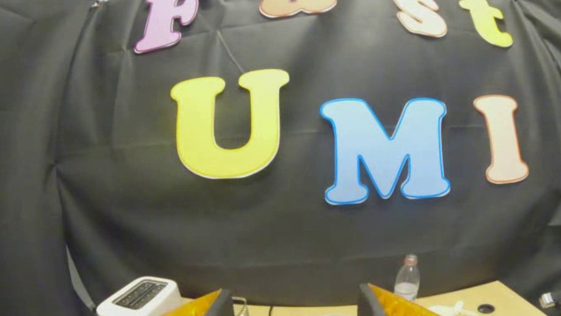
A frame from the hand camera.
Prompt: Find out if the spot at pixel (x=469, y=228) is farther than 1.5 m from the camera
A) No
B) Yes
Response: A

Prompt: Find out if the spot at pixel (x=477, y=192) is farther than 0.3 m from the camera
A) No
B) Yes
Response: B

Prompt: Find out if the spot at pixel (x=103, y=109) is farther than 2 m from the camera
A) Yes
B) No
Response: B

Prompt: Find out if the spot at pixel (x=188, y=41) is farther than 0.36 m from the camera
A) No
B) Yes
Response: B

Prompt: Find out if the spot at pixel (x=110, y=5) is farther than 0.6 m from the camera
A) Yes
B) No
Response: A

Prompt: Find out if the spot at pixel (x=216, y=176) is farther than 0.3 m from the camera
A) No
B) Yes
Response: B

